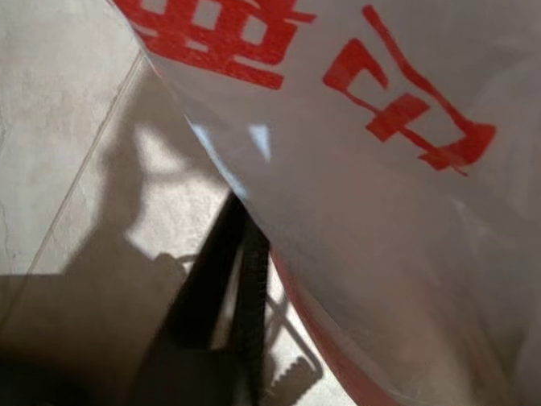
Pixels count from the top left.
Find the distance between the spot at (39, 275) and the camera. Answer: 0.442 m
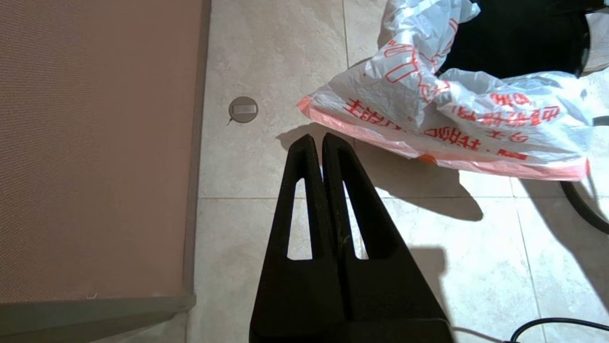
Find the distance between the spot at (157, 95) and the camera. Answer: 0.461 m
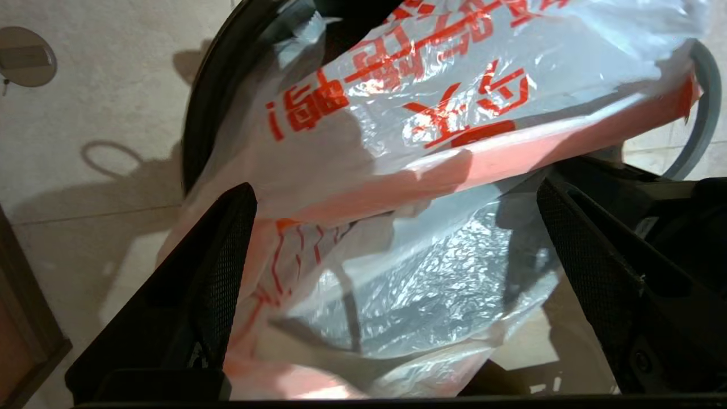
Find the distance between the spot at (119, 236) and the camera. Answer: 0.482 m
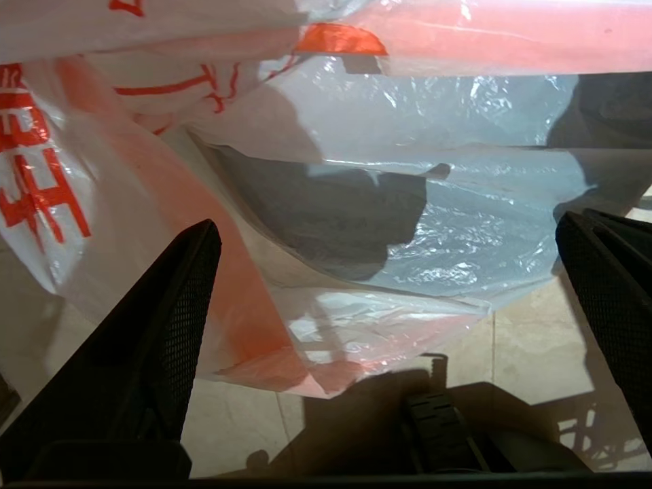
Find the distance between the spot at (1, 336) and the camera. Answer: 0.506 m
